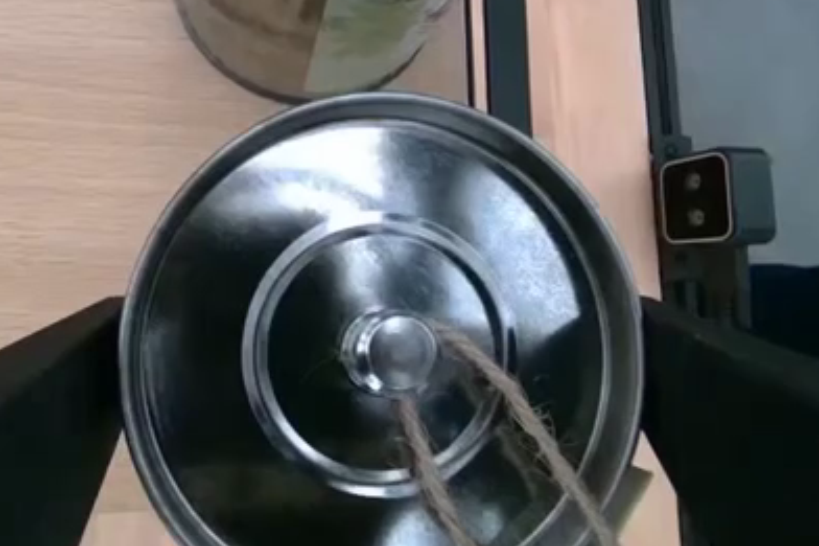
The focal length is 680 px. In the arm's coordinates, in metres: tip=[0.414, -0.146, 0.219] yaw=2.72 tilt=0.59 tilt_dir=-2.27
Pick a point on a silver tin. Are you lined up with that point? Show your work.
Silver tin: at (383, 220)
Going straight down, the gripper lands at: (383, 333)
Offset right in the image ≈ -0.004 m
Offset up in the image ≈ 0.015 m
Image right, in the arm's axes = (cos(yaw), sin(yaw)) = (cos(2.72), sin(2.72)) = (-0.912, 0.409)
Image up, in the arm's axes = (-sin(yaw), cos(yaw)) = (-0.409, -0.912)
Move = offset right · image right + offset up · image up = -0.004 · (-0.912, 0.409) + 0.015 · (-0.409, -0.912) = (-0.002, -0.015) m
Goal = tip + move = (0.414, -0.146) + (-0.002, -0.015) = (0.412, -0.161) m
Length of the move = √((-0.002)² + (-0.015)²) = 0.015 m
Lined up (within 0.02 m)? 0.015 < 0.02, so yes
